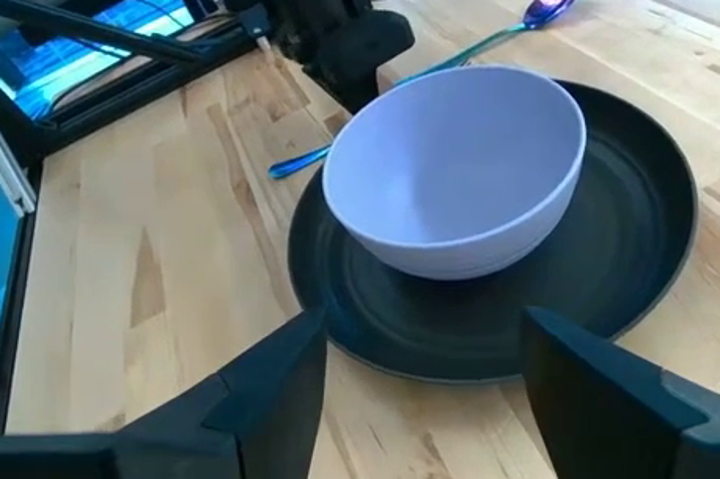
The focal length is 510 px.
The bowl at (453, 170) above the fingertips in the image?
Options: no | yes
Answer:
yes
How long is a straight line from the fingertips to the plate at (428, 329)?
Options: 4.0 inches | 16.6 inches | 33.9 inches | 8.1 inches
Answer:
8.1 inches
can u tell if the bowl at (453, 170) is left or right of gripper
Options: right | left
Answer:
right
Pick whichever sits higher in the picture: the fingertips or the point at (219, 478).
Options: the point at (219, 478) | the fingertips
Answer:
the fingertips
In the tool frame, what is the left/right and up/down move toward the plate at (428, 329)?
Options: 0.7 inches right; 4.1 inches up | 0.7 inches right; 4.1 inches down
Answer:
0.7 inches right; 4.1 inches down
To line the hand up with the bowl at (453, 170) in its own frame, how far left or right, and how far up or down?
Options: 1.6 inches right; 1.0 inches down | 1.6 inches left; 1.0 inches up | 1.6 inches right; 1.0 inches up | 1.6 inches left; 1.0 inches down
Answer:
1.6 inches right; 1.0 inches down
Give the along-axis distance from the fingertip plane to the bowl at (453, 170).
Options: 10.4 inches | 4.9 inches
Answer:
10.4 inches
